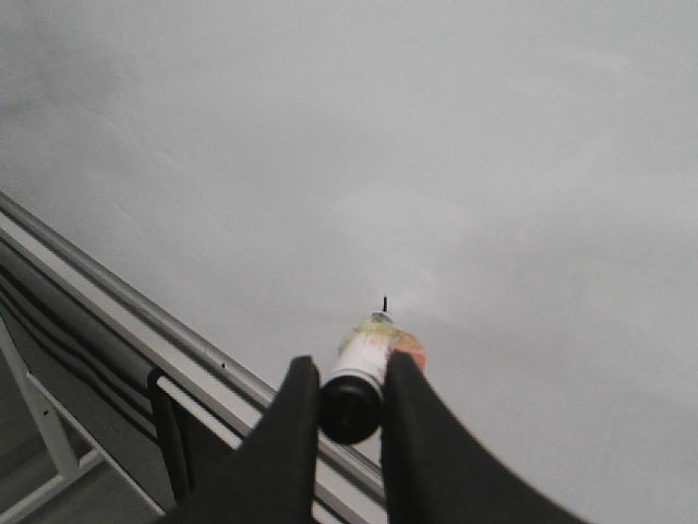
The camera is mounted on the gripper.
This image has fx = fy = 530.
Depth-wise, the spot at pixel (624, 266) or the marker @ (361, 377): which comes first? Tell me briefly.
The marker @ (361, 377), by the look of it.
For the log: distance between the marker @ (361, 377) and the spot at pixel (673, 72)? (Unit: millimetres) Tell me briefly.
Close to 115 mm.
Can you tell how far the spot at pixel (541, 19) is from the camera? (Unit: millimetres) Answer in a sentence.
The spot at pixel (541, 19) sits about 156 mm away.
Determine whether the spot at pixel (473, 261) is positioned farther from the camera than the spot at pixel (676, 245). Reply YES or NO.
YES
